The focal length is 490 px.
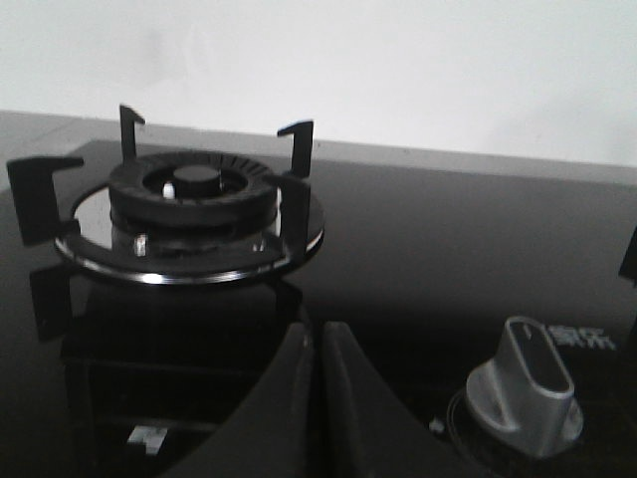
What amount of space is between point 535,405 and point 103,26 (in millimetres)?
553

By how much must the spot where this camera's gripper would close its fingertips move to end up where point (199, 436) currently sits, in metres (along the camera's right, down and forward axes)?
(-0.042, 0.044, 0.059)

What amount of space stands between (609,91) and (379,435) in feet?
2.01

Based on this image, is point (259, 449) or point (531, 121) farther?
point (531, 121)

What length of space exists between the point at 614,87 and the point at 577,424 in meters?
0.50

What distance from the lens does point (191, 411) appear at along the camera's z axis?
18.6 cm

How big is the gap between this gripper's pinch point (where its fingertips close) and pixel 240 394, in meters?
0.09

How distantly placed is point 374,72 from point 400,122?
0.219 ft

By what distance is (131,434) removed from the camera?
0.17 metres

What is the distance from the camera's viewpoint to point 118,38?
0.54m

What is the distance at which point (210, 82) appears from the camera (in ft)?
1.84

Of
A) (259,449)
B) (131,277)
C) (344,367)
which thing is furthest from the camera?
(131,277)

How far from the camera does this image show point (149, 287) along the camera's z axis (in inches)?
10.24

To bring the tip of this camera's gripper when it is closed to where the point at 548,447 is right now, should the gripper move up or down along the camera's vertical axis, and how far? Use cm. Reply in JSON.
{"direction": "down", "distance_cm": 4.7}

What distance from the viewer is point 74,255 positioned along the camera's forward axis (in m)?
0.27

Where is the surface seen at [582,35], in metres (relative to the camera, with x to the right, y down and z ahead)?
(0.286, -0.200, 0.538)

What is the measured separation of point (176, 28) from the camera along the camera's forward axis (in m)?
0.54

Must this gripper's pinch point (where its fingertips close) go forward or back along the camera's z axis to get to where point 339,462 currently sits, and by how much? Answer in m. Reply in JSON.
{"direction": "back", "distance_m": 0.042}

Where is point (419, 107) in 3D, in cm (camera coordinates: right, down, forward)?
(11.7, -13.0, 57.2)

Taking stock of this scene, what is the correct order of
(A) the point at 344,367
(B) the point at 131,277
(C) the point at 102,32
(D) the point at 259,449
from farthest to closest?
(C) the point at 102,32
(B) the point at 131,277
(A) the point at 344,367
(D) the point at 259,449

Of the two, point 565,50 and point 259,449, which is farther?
point 565,50

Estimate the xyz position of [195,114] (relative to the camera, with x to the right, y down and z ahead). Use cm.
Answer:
(-14.5, -12.3, 57.7)

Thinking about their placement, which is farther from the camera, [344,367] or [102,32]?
[102,32]

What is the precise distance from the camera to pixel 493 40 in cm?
54.2

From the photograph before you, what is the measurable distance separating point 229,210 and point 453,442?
0.17 m

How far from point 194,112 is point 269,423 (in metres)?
0.55

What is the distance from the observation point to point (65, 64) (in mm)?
554
